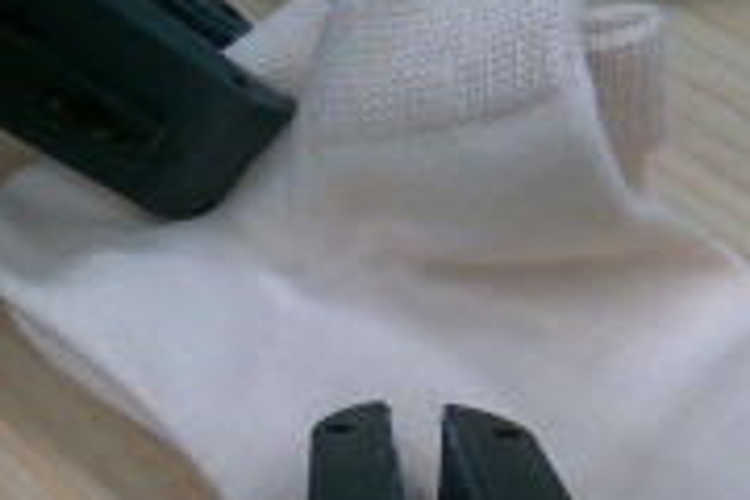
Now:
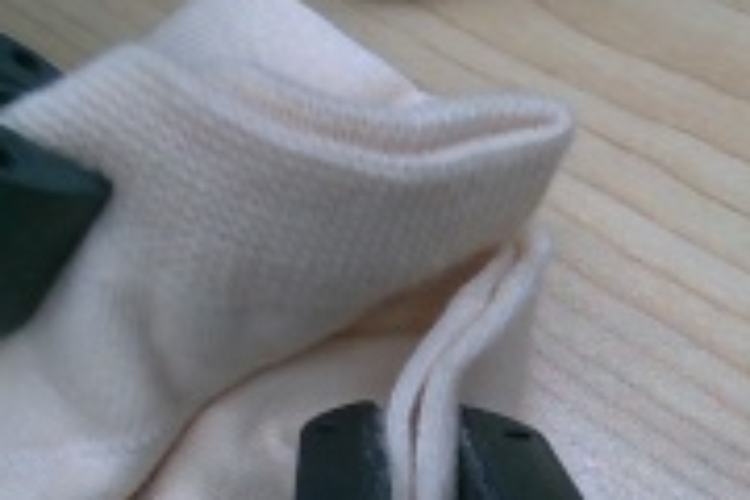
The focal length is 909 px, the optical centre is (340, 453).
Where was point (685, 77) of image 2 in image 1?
out of view
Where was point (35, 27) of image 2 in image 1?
out of view
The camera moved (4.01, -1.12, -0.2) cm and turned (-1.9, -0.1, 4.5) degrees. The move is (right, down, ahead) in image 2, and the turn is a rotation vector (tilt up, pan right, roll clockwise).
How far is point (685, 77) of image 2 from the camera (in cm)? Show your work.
In image 1: out of view, so can't triangulate
Estimated depth ≈ 14.8 cm
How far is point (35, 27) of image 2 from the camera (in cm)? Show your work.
In image 1: out of view, so can't triangulate
Estimated depth ≈ 16.8 cm
